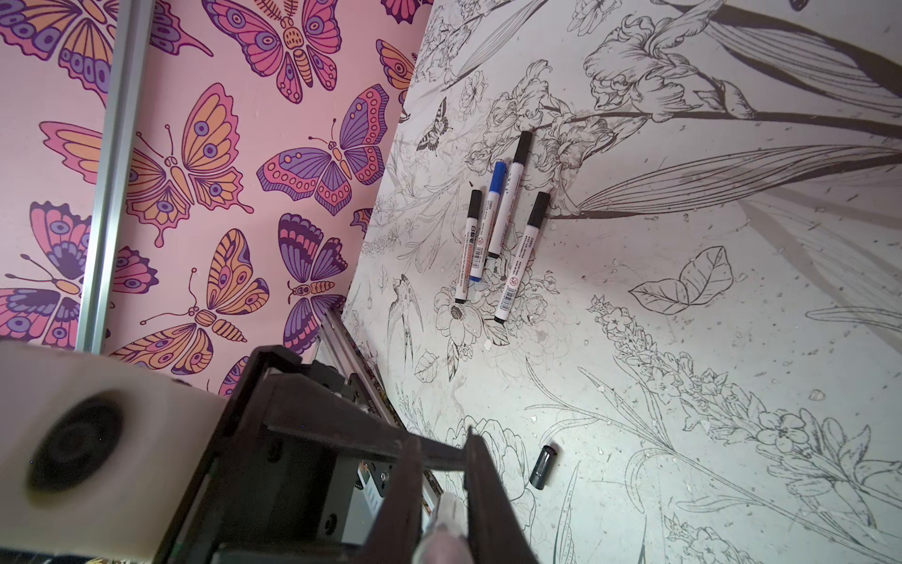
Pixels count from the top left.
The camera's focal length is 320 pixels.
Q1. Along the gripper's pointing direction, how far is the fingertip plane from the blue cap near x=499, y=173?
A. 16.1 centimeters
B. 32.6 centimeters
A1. B

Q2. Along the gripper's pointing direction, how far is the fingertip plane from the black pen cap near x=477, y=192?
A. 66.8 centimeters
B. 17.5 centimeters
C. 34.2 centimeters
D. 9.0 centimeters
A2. C

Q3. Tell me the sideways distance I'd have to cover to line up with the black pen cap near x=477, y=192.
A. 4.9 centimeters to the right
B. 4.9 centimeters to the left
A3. A

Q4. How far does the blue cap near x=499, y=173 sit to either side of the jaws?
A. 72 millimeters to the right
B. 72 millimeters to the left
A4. A

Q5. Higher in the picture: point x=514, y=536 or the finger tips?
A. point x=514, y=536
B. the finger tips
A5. B

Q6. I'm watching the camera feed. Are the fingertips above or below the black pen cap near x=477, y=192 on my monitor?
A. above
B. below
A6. B

